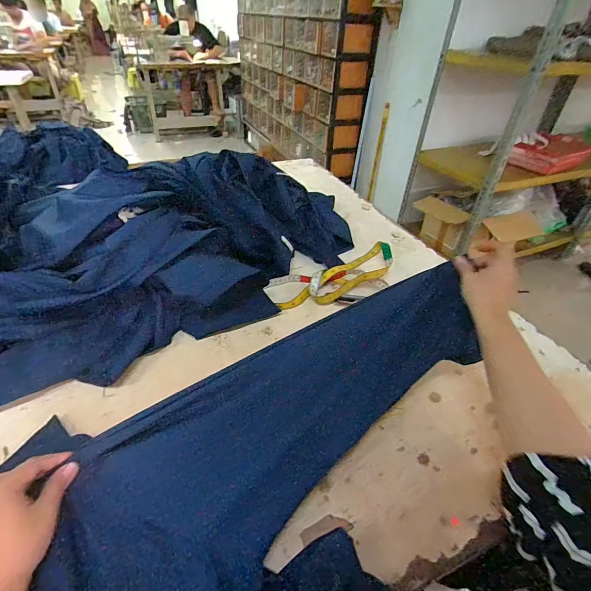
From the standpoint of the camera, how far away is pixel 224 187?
0.73 m

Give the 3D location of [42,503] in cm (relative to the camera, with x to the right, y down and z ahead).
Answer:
(-23.0, 18.9, 31.8)

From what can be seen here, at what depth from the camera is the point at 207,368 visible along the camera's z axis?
54.0cm

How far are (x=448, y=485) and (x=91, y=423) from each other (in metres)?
0.46

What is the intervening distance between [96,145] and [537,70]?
1612 mm

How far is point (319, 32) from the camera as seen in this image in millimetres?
2042

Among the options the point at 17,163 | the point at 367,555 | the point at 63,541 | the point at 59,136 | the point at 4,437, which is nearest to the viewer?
the point at 63,541

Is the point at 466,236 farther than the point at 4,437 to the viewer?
Yes

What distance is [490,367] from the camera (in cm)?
46.2

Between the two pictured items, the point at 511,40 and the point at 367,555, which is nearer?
the point at 367,555

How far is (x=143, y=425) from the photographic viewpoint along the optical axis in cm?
40.4

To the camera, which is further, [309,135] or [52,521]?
[309,135]

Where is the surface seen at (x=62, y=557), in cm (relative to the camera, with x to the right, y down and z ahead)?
(-20.0, 22.6, 30.1)

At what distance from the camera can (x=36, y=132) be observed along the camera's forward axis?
1.16 m

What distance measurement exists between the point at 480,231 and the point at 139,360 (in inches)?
61.97

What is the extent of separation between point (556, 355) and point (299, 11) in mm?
2529

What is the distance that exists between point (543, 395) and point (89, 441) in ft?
1.74

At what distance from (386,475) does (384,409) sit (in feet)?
0.28

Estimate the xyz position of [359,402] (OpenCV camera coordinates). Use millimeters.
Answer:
(87, 145, 472)

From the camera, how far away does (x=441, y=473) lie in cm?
42.8

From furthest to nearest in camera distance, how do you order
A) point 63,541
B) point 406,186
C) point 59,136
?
point 406,186 → point 59,136 → point 63,541

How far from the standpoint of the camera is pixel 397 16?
174.4 cm

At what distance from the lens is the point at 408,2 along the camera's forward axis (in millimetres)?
1678
